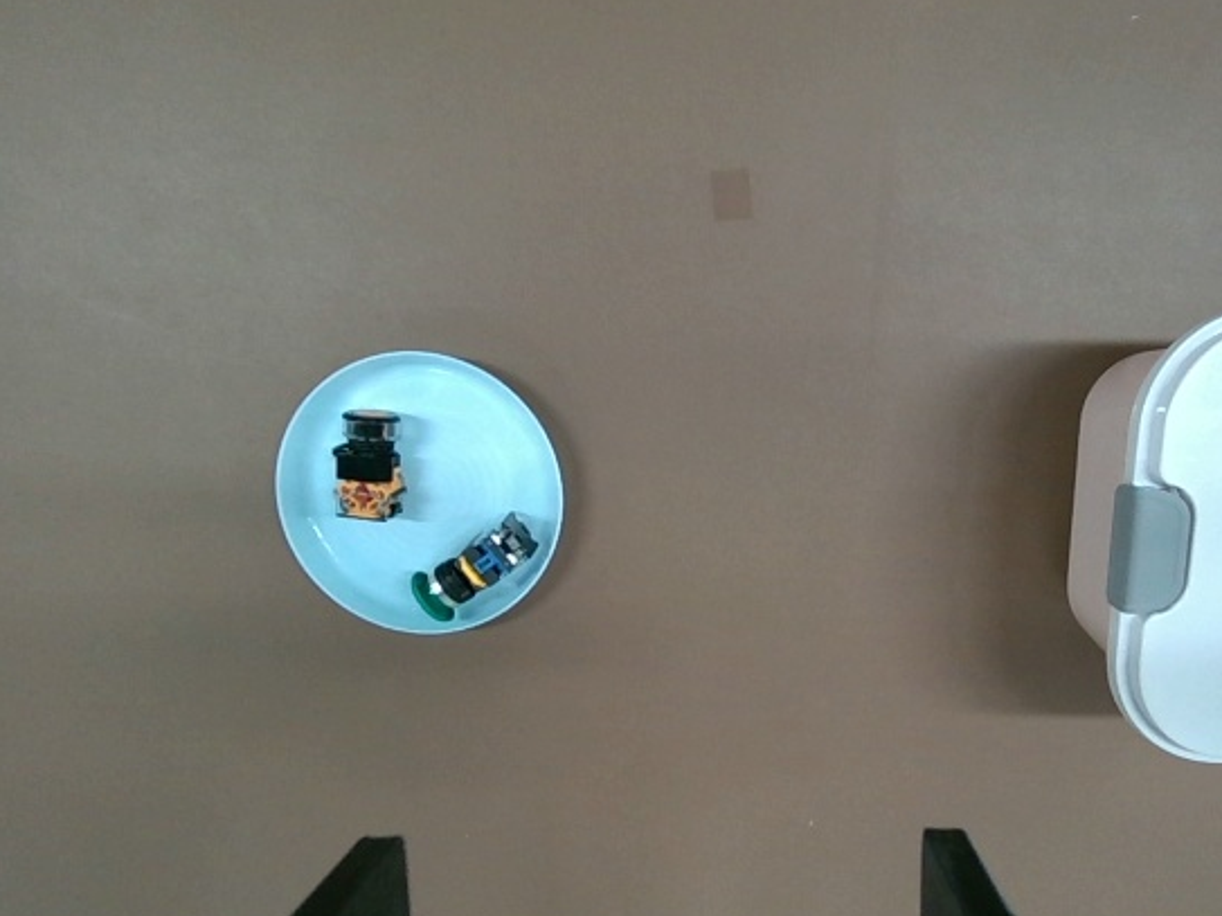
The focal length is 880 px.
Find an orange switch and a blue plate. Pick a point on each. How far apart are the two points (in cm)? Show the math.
Orange switch: pixel (370, 473), depth: about 54.7 cm
Blue plate: pixel (327, 566), depth: about 58.0 cm
Offset across the image: about 7.3 cm
Depth offset = 58.0 - 54.7 = 3.3 cm
Total distance = sqrt(offset across the image^2 + depth offset^2) = sqrt(7.3^2 + 3.3^2) = 8.0 cm
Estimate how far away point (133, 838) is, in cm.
62.7
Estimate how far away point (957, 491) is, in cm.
58.1
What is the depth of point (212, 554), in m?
0.587
